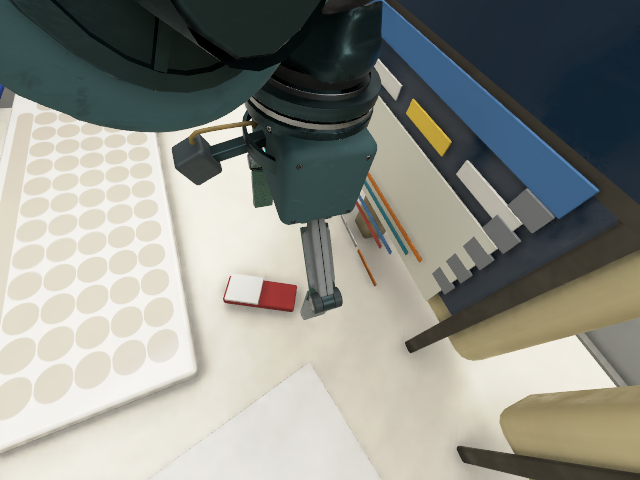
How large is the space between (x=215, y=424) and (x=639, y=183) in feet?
1.750

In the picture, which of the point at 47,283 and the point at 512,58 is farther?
the point at 47,283

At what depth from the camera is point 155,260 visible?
1.630ft

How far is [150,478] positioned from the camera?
0.359m

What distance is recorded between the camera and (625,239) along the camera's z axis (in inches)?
7.66

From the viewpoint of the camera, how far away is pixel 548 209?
0.237 metres

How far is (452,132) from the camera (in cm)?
31.3

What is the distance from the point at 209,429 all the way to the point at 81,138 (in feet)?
2.263

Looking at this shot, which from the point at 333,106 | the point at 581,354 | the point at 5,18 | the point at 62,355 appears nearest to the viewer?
the point at 5,18

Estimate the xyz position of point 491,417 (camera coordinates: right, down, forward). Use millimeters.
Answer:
(295, 305, 464)

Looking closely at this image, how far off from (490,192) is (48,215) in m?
0.731

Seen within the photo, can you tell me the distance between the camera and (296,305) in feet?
1.705

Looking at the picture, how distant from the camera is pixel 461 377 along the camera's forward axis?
49.3 cm

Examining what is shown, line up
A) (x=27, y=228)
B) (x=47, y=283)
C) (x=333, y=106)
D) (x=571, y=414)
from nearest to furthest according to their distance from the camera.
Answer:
(x=333, y=106) → (x=571, y=414) → (x=47, y=283) → (x=27, y=228)

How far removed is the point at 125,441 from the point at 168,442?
57 mm

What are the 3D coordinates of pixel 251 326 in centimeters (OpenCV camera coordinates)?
(-12.3, 15.6, 48.6)

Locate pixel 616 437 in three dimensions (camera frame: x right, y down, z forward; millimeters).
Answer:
(257, 171, 234)

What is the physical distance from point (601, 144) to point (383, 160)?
10.78 inches

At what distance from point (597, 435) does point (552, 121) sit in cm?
28.5

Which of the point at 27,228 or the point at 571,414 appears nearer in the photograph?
the point at 571,414

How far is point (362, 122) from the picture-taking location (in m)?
0.175

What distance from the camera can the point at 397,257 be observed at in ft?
2.022

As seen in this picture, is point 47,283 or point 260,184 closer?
point 260,184
